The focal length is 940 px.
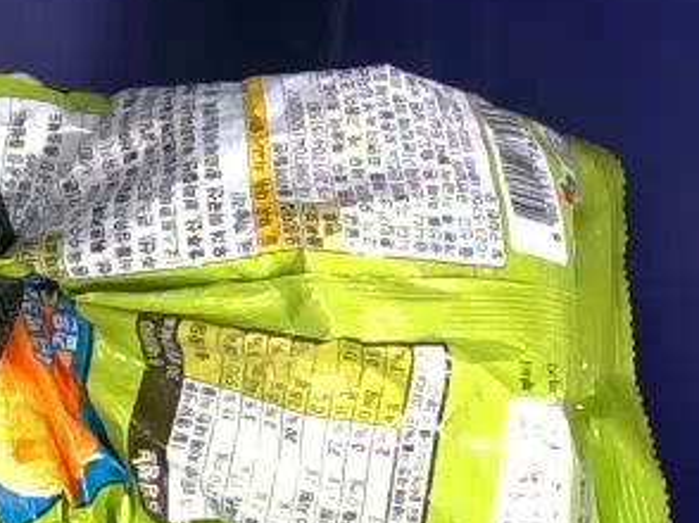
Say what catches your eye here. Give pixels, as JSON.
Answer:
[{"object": "snack bag", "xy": [533, 305]}]

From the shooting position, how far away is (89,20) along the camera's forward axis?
284 mm

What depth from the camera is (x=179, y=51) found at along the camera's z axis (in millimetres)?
296

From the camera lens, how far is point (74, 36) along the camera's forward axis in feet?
0.927

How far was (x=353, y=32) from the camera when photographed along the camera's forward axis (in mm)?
314

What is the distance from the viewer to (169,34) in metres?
0.295

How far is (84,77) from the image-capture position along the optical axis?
0.931 feet
